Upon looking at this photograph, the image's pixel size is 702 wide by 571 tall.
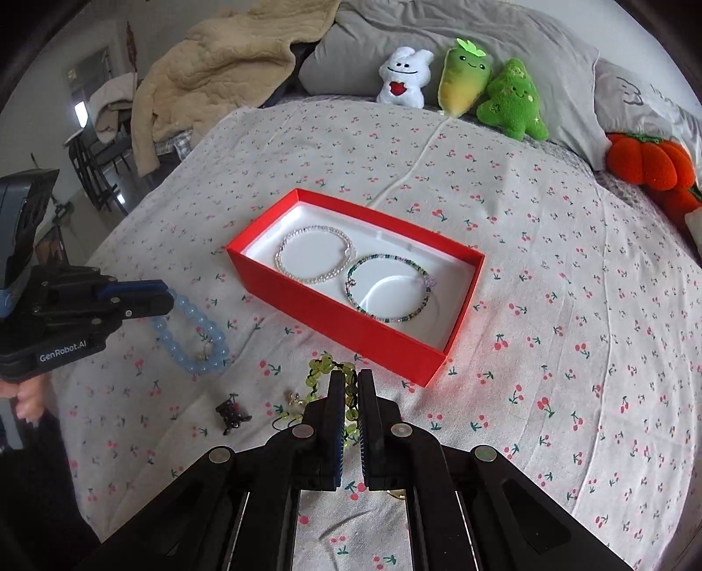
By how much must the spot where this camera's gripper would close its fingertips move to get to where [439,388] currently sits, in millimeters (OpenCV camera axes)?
(62, 20, 53)

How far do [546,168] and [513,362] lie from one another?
32.4 centimetres

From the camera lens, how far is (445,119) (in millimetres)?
373

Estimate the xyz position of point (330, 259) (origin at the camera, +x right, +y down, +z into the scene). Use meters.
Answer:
(-0.017, -0.039, 0.210)

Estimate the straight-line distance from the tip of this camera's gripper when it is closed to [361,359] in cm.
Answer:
6.7

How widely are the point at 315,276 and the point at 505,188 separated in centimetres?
27.6

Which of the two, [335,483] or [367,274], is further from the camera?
[367,274]

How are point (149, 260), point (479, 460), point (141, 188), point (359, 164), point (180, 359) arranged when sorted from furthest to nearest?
point (141, 188), point (359, 164), point (149, 260), point (180, 359), point (479, 460)

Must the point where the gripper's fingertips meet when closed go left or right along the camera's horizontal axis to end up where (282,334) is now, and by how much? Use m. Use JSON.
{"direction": "left", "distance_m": 0.056}

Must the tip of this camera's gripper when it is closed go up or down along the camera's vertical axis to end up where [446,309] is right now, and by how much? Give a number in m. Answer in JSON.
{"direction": "up", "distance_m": 0.036}

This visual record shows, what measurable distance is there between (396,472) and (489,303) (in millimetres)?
194

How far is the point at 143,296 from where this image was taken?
14.5 cm

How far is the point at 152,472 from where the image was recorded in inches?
5.41

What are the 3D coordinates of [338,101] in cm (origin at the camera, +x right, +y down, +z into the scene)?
(-2.7, -41.8, 42.8)

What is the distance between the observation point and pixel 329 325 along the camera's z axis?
0.19 meters

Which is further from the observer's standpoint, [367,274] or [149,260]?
[149,260]

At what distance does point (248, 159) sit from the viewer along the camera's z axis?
42.5 centimetres

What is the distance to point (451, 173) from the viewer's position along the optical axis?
1.046 feet

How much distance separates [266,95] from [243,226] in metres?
0.63

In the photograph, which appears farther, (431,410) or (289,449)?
(431,410)

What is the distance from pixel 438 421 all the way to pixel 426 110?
507 millimetres

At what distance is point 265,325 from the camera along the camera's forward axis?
0.21 meters

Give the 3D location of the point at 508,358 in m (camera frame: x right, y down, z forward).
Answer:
(0.125, 0.039, 0.188)

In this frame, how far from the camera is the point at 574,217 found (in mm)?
261

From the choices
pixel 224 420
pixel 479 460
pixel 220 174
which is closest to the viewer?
pixel 479 460

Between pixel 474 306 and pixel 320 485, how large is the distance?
200 mm

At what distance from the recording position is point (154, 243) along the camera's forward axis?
0.31 metres
